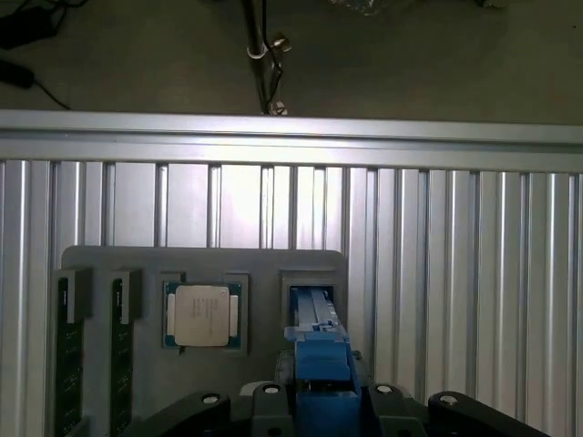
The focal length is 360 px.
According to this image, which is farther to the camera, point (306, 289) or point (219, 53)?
point (219, 53)

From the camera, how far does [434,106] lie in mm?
1110

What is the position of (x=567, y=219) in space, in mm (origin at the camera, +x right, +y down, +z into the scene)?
(218, -2, 279)

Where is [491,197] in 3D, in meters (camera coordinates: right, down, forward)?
(0.156, -0.020, 0.277)

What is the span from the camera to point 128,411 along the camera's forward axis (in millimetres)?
250

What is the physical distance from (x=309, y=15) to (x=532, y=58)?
2.382 feet

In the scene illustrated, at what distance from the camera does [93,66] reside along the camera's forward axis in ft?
3.549

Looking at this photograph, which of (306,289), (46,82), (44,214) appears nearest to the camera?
(306,289)

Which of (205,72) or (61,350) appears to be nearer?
(61,350)

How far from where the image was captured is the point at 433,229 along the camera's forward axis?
275 mm

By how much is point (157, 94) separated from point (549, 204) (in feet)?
3.550

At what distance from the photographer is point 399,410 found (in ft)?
0.292

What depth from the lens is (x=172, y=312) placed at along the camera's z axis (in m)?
0.244

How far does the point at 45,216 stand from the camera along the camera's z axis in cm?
26.4

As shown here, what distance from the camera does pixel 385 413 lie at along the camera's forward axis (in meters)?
0.087

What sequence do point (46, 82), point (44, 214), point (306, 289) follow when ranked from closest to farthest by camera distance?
point (306, 289) < point (44, 214) < point (46, 82)

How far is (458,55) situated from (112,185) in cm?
119.3

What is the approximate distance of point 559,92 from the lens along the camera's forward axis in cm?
113.1

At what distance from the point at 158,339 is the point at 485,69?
1.259 metres

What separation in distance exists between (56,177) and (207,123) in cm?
12.0

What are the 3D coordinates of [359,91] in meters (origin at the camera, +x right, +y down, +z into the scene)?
(0.211, -0.404, 1.099)

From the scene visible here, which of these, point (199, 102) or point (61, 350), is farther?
point (199, 102)

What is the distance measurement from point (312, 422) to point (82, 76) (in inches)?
50.15
